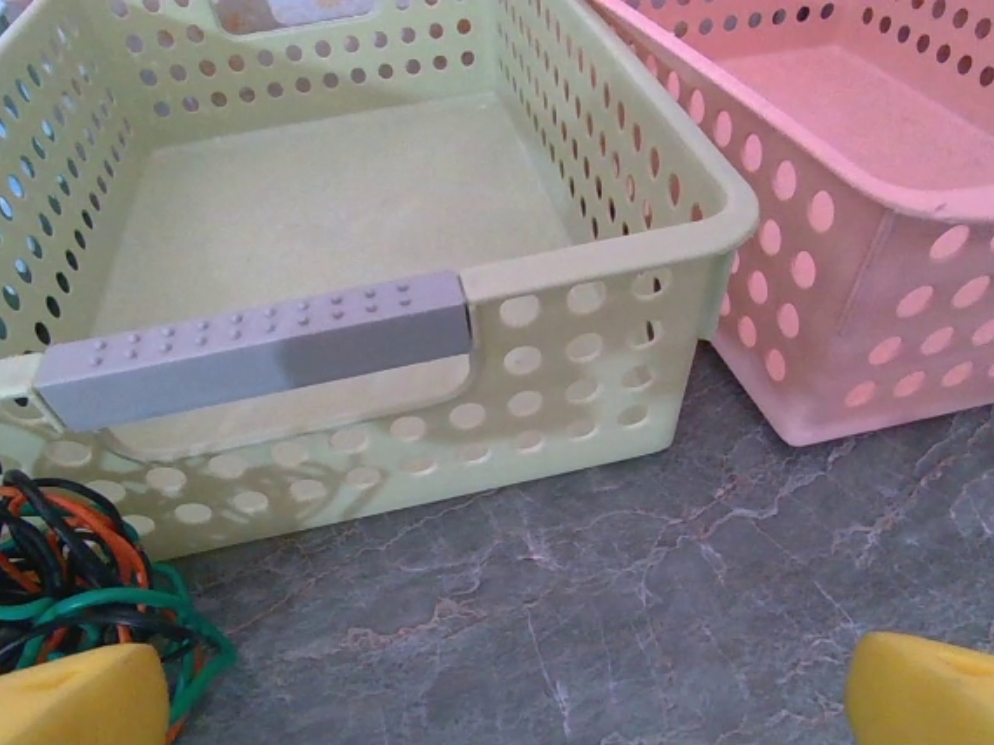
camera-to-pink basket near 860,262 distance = 14.2cm
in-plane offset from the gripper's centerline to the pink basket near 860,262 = 7.5cm to the right / 3.9cm up
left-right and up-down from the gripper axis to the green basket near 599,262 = 1.9cm to the right / 4.1cm up
